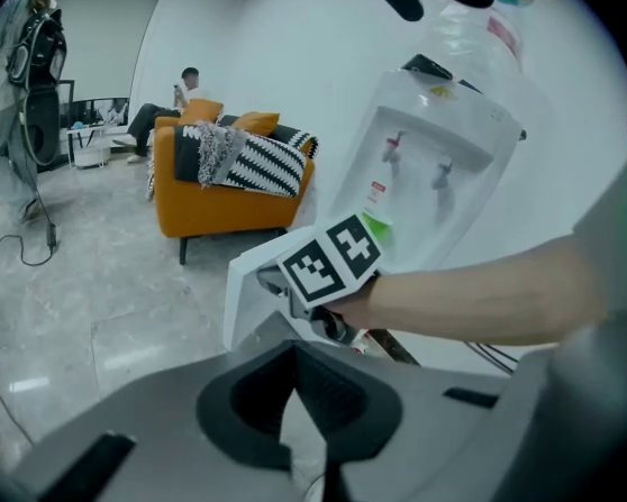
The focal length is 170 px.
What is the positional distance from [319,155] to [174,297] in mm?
917

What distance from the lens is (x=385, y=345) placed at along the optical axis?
0.737 metres

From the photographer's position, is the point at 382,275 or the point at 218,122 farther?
the point at 218,122

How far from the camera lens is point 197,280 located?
0.613 meters

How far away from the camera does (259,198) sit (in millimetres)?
683

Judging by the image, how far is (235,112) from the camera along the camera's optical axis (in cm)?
124.6

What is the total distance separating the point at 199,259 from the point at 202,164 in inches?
18.03

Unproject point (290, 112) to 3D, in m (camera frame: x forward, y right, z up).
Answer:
(0.863, -0.120, 0.838)

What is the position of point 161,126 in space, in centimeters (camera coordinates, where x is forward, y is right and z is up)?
(107.0, -144.8, 126.7)

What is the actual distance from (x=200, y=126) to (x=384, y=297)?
0.637m

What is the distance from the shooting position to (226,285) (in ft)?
2.170

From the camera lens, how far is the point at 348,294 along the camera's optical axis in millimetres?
175

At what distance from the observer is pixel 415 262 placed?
0.351m

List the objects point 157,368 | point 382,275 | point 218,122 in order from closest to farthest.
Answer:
point 382,275
point 157,368
point 218,122

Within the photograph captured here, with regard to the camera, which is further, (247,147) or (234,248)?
(234,248)

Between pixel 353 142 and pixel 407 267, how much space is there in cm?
31.3

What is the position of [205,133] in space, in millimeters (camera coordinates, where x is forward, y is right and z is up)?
(396, -317, 364)

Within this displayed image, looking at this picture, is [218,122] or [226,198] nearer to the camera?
[226,198]

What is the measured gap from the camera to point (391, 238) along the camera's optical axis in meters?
0.379

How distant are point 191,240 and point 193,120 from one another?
4.579 feet

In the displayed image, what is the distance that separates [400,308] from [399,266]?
257mm

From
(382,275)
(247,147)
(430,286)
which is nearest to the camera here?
(430,286)

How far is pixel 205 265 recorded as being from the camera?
687 mm
